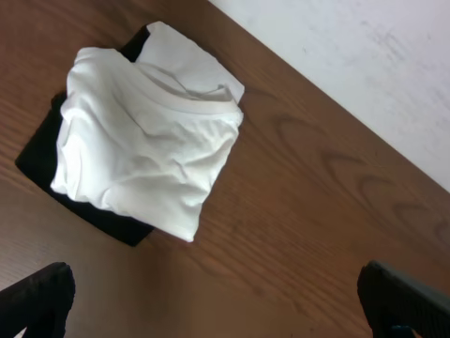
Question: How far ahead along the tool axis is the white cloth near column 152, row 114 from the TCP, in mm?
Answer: 249

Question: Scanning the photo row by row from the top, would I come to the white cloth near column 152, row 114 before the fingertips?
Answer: yes

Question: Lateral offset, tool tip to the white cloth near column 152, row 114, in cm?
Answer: left 7.0

